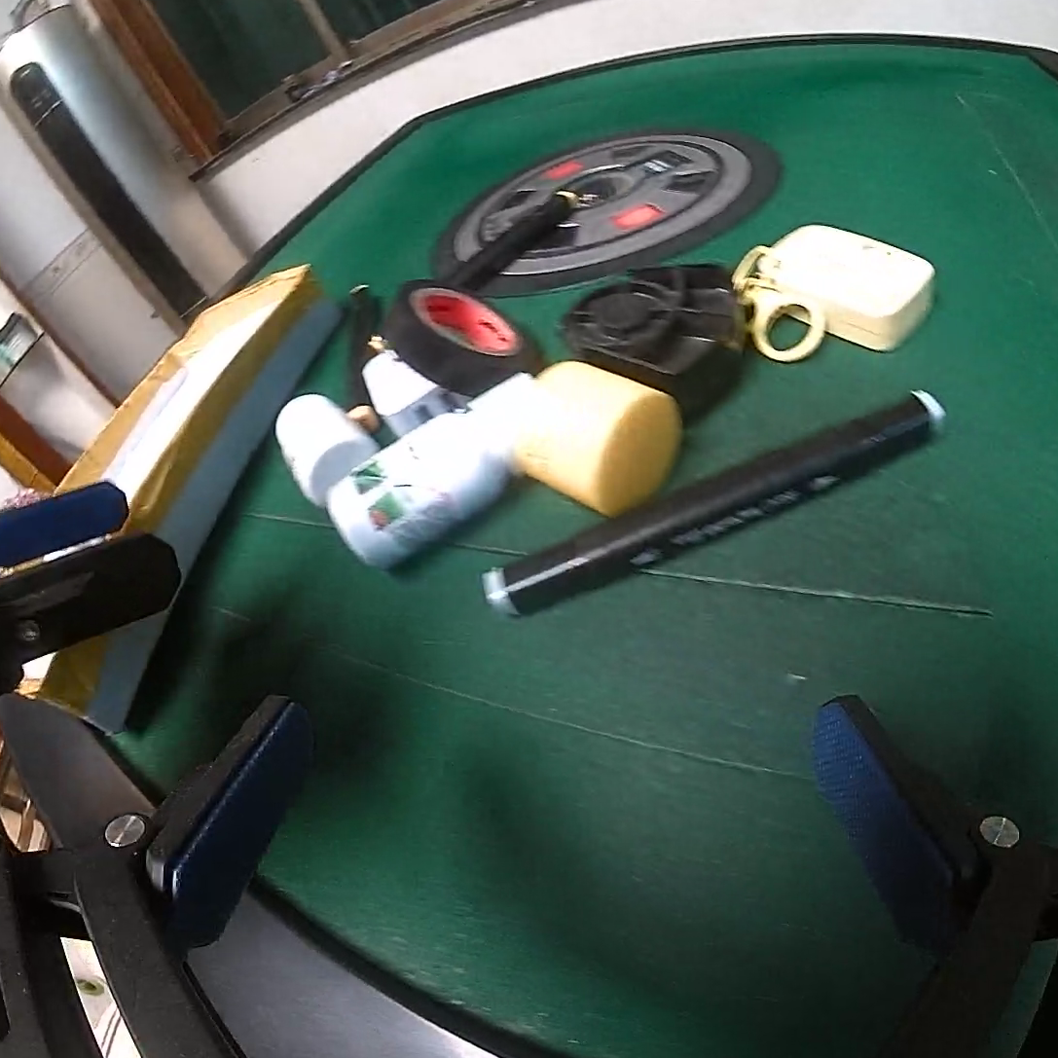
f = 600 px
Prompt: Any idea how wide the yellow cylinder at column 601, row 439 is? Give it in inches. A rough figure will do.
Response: 2 inches

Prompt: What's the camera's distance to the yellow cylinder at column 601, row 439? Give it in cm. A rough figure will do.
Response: 16 centimeters

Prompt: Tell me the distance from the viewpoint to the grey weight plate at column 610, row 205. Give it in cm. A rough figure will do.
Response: 31 centimeters

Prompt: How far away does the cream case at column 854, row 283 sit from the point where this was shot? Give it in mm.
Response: 180 millimeters

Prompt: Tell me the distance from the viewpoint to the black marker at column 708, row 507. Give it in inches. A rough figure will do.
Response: 6 inches

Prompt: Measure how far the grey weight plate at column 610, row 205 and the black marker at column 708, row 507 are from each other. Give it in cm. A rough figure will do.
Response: 24 centimeters

